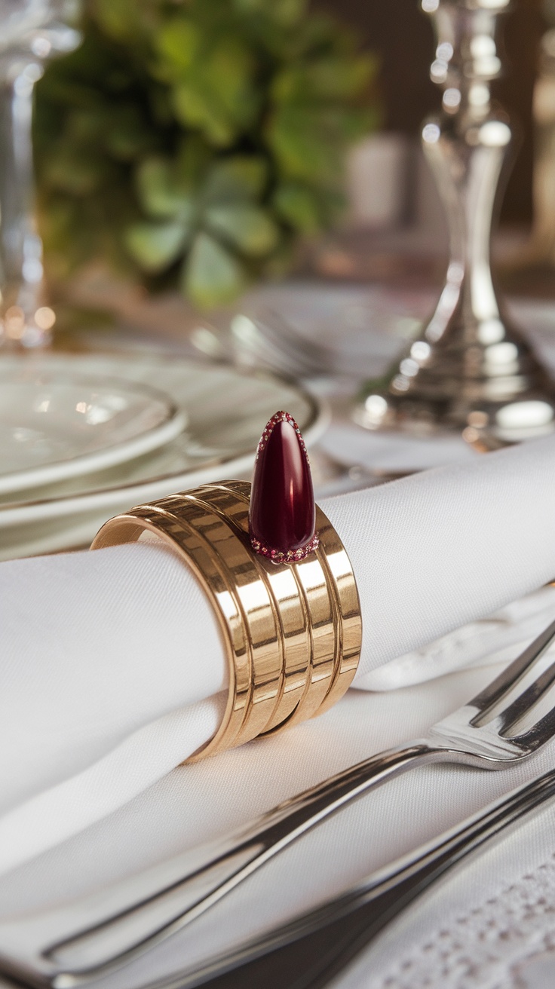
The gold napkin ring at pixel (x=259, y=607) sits 27.2 centimeters from the camera.
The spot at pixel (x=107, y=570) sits 27.4 centimeters from the camera.
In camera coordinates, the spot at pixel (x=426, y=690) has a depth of 31.4 centimeters.
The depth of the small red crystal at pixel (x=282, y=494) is 27.6 centimeters.
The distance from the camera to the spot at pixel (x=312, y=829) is 25.9 centimeters.
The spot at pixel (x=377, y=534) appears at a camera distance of 30.1 centimeters.
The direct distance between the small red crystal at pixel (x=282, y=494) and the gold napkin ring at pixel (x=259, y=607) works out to 2.0 centimeters.
